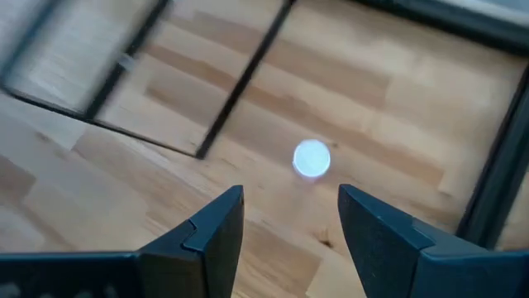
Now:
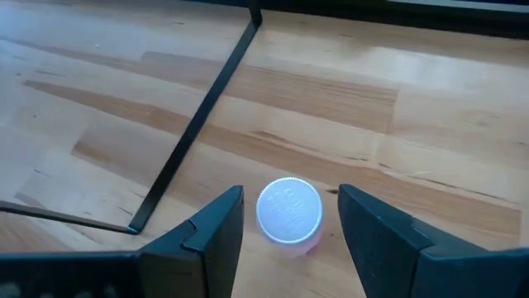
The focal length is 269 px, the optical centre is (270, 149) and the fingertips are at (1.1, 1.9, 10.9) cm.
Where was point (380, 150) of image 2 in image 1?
[372, 120]
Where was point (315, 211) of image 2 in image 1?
[326, 159]
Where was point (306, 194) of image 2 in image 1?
[321, 149]
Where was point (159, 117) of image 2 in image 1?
[211, 74]
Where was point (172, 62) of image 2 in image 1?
[219, 25]
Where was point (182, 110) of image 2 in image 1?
[229, 70]
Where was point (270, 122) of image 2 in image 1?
[296, 90]
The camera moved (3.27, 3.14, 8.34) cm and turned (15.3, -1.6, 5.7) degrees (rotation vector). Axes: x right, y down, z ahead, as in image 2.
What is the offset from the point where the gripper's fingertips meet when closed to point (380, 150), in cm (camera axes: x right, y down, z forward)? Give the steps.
In image 1: (372, 120)
Lens distortion: small
Corrected for the turn = (372, 120) rotated by (-15.3, 1.6, -5.7) degrees = (381, 182)
Disparity in y = 182 - 150 = 32 px
Pixels from centre = 182 - 149 = 33 px
Depth = (focal length · move down - pixels from centre · move ahead) / disparity = (269 · 3.14 - 33 · 8.34) / 32 = (844.66 - 275.22) / 32 = 569.44 / 32 = 17.8 cm
Right of the camera = (x - centre x) · depth / focal length = (380 - 270) · 17.8 / 269 = 7.3 cm
Down from the camera = (y - centre y) · depth / focal length = (150 - 149) · 17.8 / 269 = 0.1 cm
Offset = (right, down, depth) - fingertips = (7.3, 0.1, 17.8) - (1.1, 1.9, 10.9) = (6.2, -1.8, 6.9) cm
If I closed now, would that point be between the fingertips? no
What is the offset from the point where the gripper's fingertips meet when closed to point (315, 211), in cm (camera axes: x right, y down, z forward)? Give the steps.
In image 1: (326, 159)
Lens distortion: small
Corrected for the turn = (326, 159) rotated by (-15.3, 1.6, -5.7) degrees = (341, 227)
Disparity in x = 341 - 315 = 26 px
Pixels from centre = 341 - 270 = 71 px
Depth = (focal length · move right - pixels from centre · move ahead) / disparity = (269 · 3.27 - 71 · 8.34) / 26 = (879.63 - 592.14) / 26 = 287.49 / 26 = 11.1 cm
Right of the camera = (x - centre x) · depth / focal length = (315 - 270) · 11.1 / 269 = 1.9 cm
Down from the camera = (y - centre y) · depth / focal length = (211 - 149) · 11.1 / 269 = 2.6 cm
Offset = (right, down, depth) - fingertips = (1.9, 2.6, 11.1) - (1.1, 1.9, 10.9) = (0.8, 0.7, 0.2) cm
If I closed now, would that point be between the fingertips? yes
